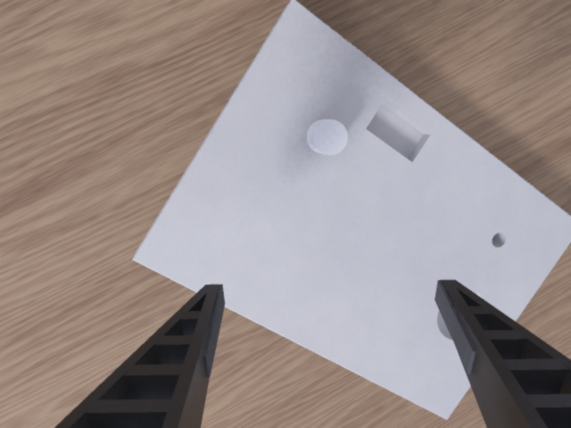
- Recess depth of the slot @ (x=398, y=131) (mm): 6 mm
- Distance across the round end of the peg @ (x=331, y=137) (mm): 13 mm
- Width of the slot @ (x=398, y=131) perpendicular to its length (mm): 14 mm
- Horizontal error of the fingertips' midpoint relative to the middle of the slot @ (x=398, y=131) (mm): 66 mm
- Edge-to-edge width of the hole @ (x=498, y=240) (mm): 7 mm
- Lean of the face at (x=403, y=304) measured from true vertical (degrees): 90°
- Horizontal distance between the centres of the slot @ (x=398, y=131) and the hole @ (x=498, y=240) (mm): 74 mm
